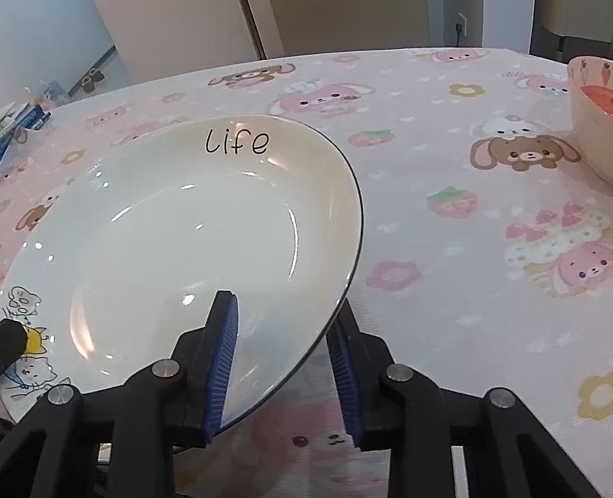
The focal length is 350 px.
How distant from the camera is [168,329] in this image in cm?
15.0

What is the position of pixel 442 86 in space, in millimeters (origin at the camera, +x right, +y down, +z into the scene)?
(128, -144, 280)

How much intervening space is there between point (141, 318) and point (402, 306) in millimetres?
129

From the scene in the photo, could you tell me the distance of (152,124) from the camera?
327 mm

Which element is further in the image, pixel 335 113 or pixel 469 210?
pixel 335 113

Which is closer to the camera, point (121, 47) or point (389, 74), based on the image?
point (389, 74)

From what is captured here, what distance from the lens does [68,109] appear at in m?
0.423

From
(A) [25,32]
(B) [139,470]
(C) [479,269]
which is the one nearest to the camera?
(B) [139,470]

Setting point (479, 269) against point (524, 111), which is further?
point (524, 111)

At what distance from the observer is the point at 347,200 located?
137 millimetres

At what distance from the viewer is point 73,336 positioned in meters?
0.153

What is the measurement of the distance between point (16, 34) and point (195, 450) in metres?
3.121

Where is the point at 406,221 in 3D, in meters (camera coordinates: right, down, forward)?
(0.059, -0.015, 0.201)

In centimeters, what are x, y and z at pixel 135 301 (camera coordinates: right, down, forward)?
(-8.6, 2.8, 16.3)

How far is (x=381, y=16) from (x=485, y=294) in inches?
44.21

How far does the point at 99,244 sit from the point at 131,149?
0.065 meters

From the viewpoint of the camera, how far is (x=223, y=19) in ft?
4.433

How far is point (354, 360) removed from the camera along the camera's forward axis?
87 mm

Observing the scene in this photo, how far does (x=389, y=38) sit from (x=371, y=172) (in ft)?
3.483

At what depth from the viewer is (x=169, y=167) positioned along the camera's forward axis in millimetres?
202

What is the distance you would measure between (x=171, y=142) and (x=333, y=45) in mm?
1070

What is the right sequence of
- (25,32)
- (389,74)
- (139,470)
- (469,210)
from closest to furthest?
(139,470) → (469,210) → (389,74) → (25,32)

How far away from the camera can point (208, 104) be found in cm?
32.6
